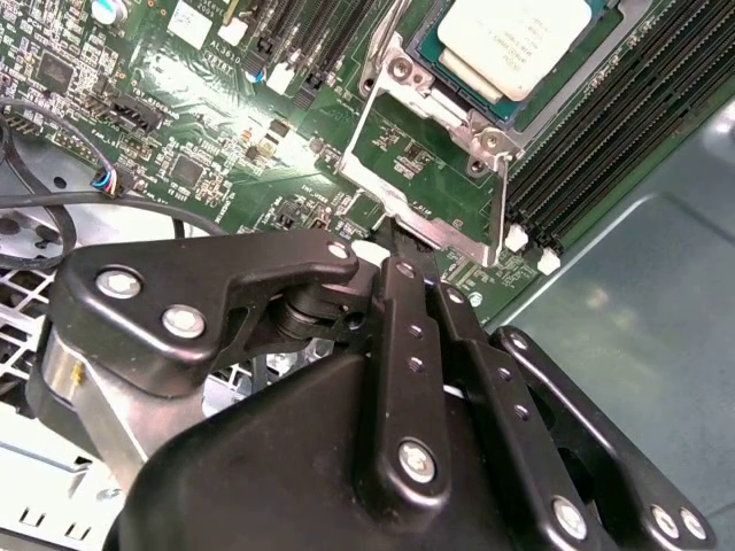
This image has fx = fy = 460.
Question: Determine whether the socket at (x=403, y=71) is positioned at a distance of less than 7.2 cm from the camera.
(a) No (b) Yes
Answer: a

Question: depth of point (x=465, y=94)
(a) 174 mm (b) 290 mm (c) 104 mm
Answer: a

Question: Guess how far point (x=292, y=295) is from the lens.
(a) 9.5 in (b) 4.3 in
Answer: b

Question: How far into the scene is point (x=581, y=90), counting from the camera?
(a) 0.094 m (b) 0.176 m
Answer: b

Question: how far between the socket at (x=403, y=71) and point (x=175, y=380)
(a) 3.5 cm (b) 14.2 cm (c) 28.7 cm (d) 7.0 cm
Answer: b

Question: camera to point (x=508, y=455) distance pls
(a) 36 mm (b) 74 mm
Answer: b

